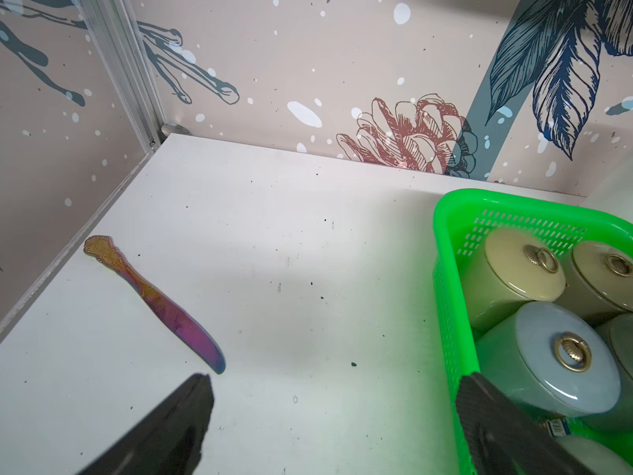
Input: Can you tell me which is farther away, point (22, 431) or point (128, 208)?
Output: point (128, 208)
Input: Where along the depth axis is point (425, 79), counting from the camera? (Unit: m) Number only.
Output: 0.407
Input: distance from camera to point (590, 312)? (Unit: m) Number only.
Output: 0.232
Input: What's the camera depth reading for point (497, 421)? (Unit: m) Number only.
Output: 0.073
